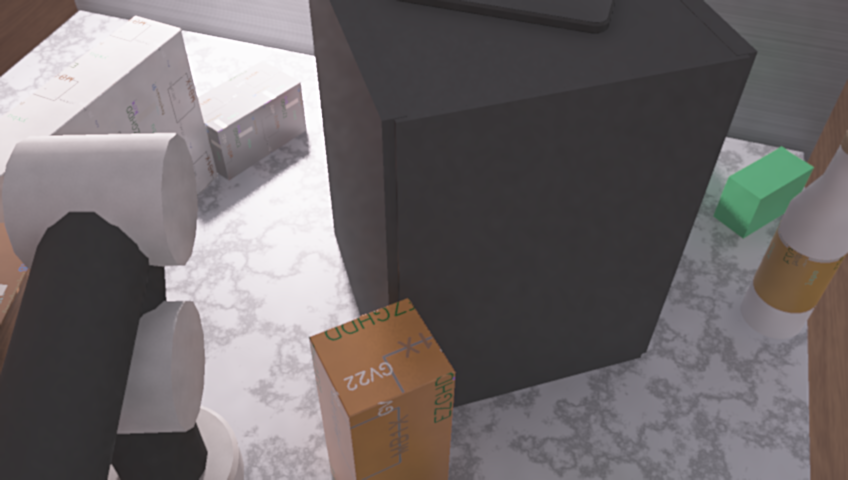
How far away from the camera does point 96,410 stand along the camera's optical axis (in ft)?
1.42

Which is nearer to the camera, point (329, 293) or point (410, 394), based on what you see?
point (410, 394)

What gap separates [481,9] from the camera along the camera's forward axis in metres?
0.53

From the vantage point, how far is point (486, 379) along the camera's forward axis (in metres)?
0.69

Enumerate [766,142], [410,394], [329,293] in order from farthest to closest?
[766,142] → [329,293] → [410,394]

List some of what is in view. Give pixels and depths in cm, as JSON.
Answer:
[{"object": "box", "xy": [384, 397], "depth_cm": 48.7}]

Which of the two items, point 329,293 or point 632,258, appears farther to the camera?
point 329,293

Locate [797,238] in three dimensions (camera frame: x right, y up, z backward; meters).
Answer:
(0.322, 0.001, -0.675)

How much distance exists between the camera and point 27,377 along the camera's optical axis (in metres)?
0.42

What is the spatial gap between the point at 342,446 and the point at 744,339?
1.403 feet

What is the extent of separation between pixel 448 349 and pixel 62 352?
0.983 feet

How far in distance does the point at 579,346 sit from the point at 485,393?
94 millimetres

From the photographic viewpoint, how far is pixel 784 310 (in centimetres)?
73.0

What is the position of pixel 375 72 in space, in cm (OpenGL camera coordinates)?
(-3.0, 10.4, -48.4)

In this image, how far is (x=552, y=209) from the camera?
1.799 feet

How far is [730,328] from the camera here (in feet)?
2.52

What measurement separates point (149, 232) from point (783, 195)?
66.1 centimetres

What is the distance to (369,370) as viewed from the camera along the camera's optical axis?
500 millimetres
